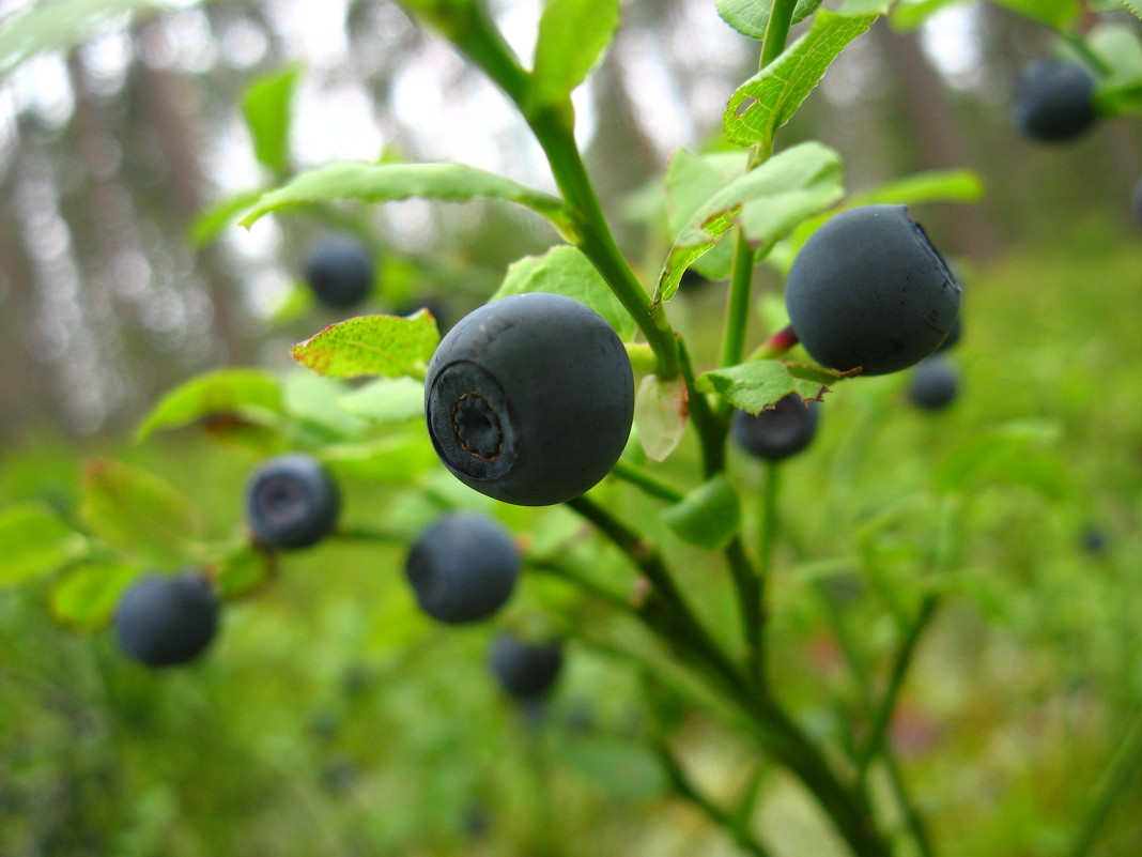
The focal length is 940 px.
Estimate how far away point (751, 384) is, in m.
0.04
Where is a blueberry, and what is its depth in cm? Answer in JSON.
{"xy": [530, 400], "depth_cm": 3.8}
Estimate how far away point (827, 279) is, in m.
0.04
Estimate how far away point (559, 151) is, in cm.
3.9
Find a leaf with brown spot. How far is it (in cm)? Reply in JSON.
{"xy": [371, 347], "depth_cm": 4.5}
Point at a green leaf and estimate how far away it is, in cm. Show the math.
Position in the image: (406, 188)
Endpoints: (263, 196), (561, 202)
Size in the image = √((561 − 263)² + (202 − 196)²) = 298 px
Actual size ≈ 1.2 cm
Depth = focal length × actual size / size in the image = 940 × 1.2 / 298 = 3.8 cm
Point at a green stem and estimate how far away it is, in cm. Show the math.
Position in the image: (569, 180)
Endpoints: (473, 12), (675, 375)
Size in the image = √((675 − 473)² + (375 − 12)²) = 415 px
Actual size ≈ 1.7 cm
Depth = focal length × actual size / size in the image = 940 × 1.7 / 415 = 3.9 cm
